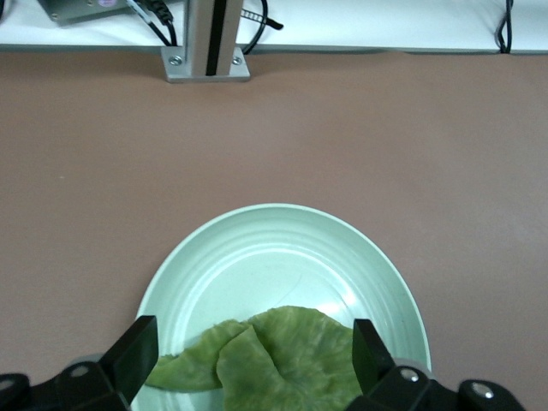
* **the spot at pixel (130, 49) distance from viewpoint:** 31.7 cm
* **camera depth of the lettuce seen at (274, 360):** 21.4 cm
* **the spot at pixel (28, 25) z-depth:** 29.9 cm
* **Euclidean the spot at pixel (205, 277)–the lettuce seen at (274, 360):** 7.1 cm
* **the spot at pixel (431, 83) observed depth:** 41.8 cm
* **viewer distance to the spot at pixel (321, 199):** 29.7 cm
